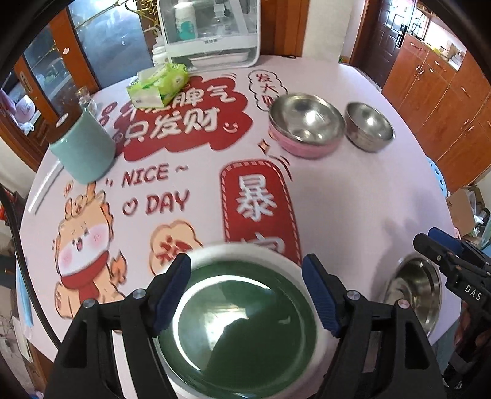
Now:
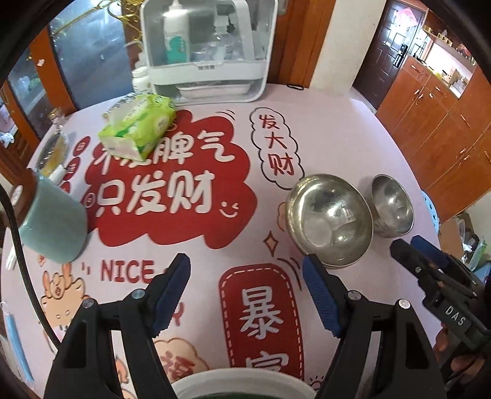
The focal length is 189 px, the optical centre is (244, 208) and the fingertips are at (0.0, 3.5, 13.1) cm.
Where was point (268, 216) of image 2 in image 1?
[261, 130]
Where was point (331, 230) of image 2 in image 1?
[310, 130]
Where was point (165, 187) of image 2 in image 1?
[181, 119]
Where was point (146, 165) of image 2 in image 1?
[166, 109]
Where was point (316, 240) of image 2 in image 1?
[298, 134]
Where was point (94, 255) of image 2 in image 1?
[118, 170]
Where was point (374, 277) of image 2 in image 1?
[358, 178]
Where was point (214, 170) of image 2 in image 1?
[220, 107]
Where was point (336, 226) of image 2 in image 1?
[315, 128]
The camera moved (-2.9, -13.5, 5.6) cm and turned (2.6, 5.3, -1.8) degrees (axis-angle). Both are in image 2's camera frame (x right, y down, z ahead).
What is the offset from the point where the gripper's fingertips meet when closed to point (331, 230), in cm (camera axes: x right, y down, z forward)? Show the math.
In image 1: (310, 130)
Lens distortion: too large to triangulate
Estimated depth ≈ 23.2 cm
Right of the camera ≈ 11.7 cm
Down from the camera ≈ 2.9 cm
From the fingertips = (right, down, depth) - fingertips = (11.7, 2.9, 23.2) - (0.0, 3.5, 13.1) = (11.7, -0.6, 10.1) cm
Is that point where the fingertips would close? no
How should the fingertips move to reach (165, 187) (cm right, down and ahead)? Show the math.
In image 1: (181, 119)
Lens distortion: too large to triangulate
Estimated depth ≈ 27.5 cm
Right of the camera ≈ -12.3 cm
Down from the camera ≈ -3.3 cm
From the fingertips = (right, down, depth) - fingertips = (-12.3, -3.3, 27.5) - (0.0, 3.5, 13.1) = (-12.3, -6.8, 14.4) cm
Is that point where the fingertips would close? no
